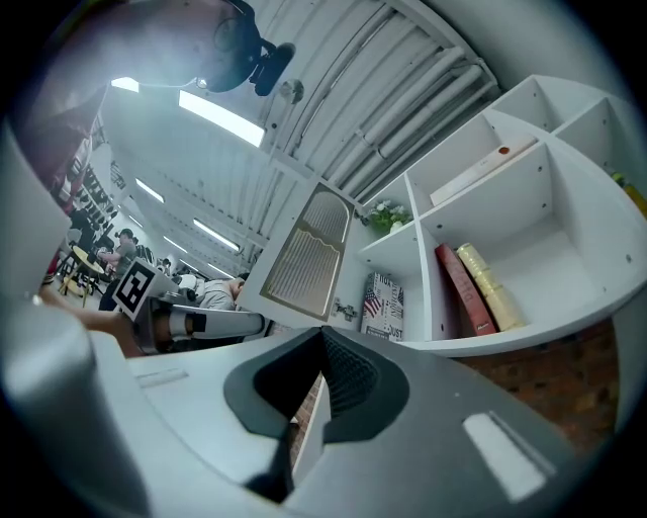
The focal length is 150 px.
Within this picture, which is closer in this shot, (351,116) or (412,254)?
(412,254)

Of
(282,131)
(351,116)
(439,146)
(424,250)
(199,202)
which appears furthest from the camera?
(199,202)

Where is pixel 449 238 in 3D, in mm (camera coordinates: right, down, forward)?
(375, -52, 382)

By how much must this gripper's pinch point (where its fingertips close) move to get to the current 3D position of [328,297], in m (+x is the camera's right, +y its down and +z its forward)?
(0.019, 0.079, 0.360)

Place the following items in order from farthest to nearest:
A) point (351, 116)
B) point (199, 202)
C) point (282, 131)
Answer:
1. point (199, 202)
2. point (282, 131)
3. point (351, 116)

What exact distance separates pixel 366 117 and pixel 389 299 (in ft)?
5.05

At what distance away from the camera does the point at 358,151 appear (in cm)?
104.8

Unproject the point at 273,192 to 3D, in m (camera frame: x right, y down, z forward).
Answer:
(-0.757, -0.939, 2.123)

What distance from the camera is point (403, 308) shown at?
1.780 ft

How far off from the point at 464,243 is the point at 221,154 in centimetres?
271.4

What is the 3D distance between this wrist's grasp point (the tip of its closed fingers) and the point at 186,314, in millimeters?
129

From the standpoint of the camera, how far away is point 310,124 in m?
1.26

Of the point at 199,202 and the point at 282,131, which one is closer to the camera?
the point at 282,131

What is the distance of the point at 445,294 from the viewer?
11.77 inches

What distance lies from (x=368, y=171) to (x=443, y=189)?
965 mm

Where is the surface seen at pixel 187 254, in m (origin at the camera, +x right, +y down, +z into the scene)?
(-4.926, -0.044, 4.427)

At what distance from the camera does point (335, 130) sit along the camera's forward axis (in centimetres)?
125.7

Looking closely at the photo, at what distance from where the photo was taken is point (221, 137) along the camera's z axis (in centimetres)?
148.3

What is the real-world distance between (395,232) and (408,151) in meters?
0.95

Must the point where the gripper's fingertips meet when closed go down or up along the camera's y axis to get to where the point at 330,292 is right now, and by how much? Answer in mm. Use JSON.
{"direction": "down", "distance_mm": 66}

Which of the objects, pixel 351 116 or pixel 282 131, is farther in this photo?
pixel 282 131

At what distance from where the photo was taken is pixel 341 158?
148.5 centimetres

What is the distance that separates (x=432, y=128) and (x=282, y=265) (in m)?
1.31

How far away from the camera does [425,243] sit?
0.34m

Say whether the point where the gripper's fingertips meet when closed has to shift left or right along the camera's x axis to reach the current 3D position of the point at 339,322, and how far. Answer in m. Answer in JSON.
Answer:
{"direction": "right", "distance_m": 0.053}

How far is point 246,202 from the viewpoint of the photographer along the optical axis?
95.52 inches

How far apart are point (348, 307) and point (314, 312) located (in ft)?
0.41
